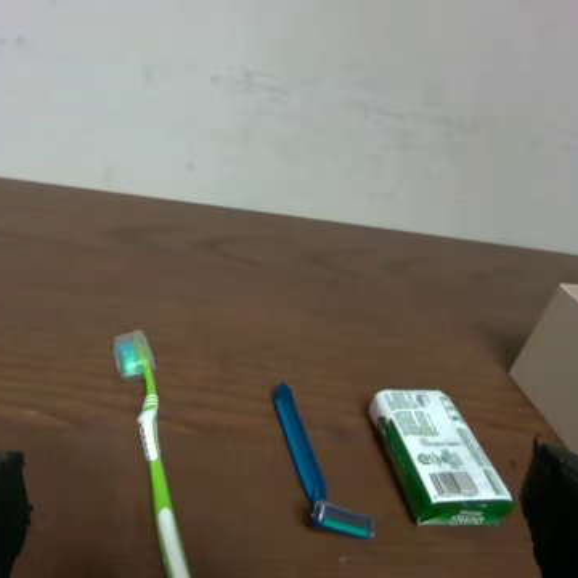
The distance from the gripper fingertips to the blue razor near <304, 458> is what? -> 22.5cm
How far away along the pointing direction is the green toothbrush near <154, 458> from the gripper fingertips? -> 14.6cm
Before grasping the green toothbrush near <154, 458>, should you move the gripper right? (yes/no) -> no
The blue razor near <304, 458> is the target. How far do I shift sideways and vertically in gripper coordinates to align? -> right by 2.3cm / down by 15.3cm
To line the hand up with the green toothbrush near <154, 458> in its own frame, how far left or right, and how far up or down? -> left by 6.0cm / down by 13.7cm
